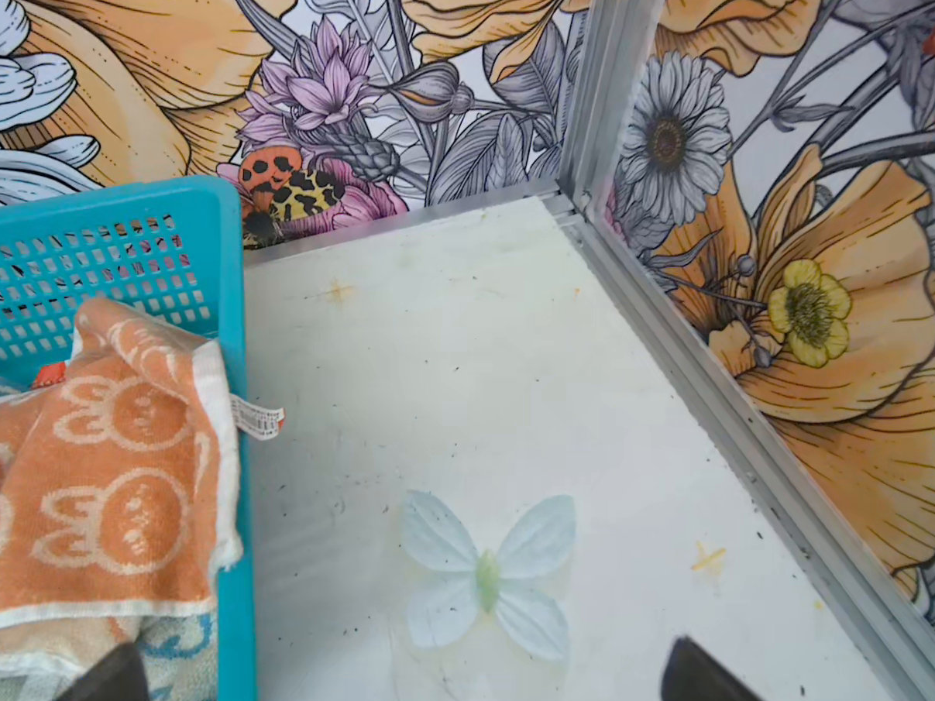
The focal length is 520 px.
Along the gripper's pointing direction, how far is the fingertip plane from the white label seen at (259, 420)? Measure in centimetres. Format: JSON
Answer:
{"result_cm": 14.8}
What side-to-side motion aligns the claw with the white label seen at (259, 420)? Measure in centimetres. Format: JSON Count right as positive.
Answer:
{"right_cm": -6.5}
